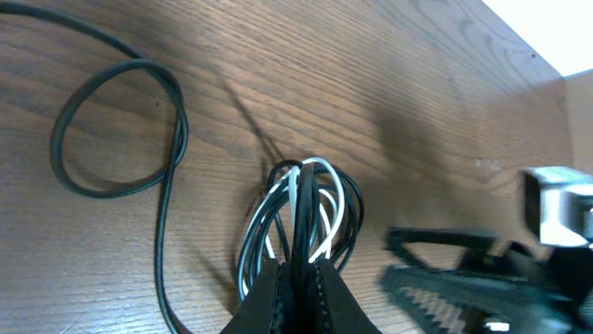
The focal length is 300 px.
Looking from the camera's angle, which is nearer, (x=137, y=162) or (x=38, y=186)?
(x=38, y=186)

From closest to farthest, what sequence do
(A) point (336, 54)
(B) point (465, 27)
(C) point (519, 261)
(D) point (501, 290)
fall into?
(D) point (501, 290)
(C) point (519, 261)
(A) point (336, 54)
(B) point (465, 27)

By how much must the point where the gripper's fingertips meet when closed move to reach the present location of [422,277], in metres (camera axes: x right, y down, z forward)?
(0.074, 0.031, 0.081)

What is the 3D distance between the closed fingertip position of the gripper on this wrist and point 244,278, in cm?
13.2

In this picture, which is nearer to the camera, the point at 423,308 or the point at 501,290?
the point at 501,290

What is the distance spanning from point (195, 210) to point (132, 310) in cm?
6.8

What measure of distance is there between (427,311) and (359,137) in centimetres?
17.3

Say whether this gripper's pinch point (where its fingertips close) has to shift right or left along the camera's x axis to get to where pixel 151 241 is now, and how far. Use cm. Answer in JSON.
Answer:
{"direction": "left", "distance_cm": 9.1}

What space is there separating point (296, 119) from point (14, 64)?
181mm

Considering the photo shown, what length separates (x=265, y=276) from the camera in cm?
7.7

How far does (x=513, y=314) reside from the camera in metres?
0.15

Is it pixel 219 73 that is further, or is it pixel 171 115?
pixel 219 73

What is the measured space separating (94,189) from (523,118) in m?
0.71

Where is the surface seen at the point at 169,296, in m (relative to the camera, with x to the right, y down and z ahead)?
(-0.082, 0.081, 0.188)

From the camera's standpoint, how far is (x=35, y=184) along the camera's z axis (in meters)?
0.16

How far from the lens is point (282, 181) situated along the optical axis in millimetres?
236

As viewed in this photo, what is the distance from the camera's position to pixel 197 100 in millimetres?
213

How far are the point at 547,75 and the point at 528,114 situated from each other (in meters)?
0.20

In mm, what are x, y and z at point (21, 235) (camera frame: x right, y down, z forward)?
(-141, 34, 152)

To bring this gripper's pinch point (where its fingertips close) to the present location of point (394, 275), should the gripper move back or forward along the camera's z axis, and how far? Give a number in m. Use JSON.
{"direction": "forward", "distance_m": 0.089}

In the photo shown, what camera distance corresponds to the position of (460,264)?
225mm

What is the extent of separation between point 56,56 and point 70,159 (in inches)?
2.31

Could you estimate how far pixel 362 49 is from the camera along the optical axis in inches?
12.78

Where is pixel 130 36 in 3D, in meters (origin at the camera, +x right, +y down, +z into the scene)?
(-0.108, -0.084, 0.191)

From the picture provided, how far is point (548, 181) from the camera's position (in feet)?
0.53

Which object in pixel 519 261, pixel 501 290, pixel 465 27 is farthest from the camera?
pixel 465 27

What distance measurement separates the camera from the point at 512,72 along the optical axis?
58.2cm
